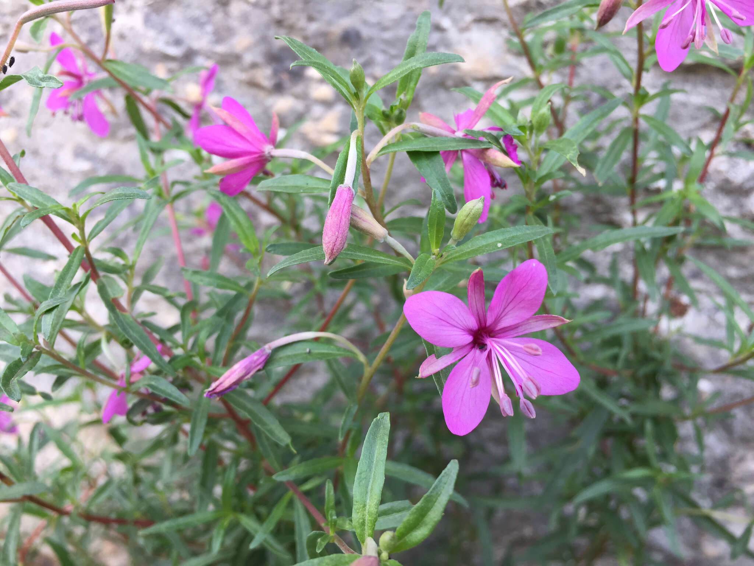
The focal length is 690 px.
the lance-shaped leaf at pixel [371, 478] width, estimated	5 millimetres
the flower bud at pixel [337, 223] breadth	4 millimetres
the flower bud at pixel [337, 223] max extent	15 millimetres
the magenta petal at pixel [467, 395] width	9 millimetres
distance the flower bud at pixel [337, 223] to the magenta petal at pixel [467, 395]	40 millimetres
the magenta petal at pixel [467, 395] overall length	16 millimetres
